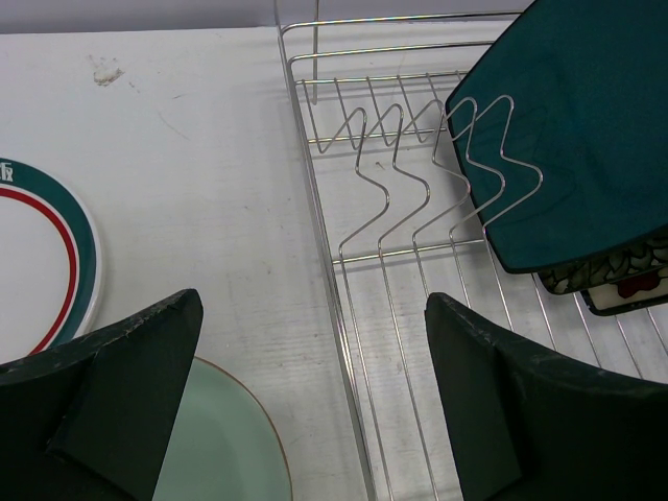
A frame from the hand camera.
please estimate depth for point x=239, y=73
a. 22.3 cm
b. 121.8 cm
c. 39.3 cm
d. 69.2 cm
c.
How far away from the viewer does point x=550, y=118 sit?
a. 27.8 cm
b. 18.9 cm
a.
Quick one: depth of point x=86, y=231?
a. 30.1 cm
b. 78.8 cm
c. 48.7 cm
d. 18.6 cm
a.
